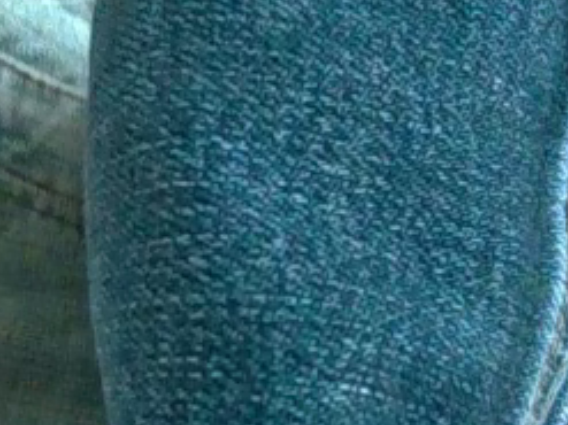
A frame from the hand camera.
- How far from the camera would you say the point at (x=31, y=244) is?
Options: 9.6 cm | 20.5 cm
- 20.5 cm
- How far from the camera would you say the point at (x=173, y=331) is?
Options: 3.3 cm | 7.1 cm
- 7.1 cm
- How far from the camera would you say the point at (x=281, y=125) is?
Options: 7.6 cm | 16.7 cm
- 7.6 cm
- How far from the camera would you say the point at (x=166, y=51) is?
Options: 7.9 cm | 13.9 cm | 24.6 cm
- 7.9 cm
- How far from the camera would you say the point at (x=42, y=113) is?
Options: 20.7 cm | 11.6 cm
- 20.7 cm
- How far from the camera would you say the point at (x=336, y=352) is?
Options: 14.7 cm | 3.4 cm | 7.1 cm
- 7.1 cm
